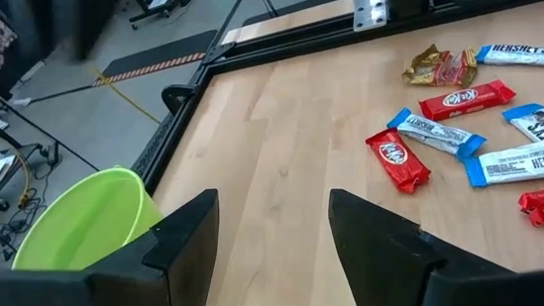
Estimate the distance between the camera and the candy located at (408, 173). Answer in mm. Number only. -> 318
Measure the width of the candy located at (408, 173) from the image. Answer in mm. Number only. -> 31
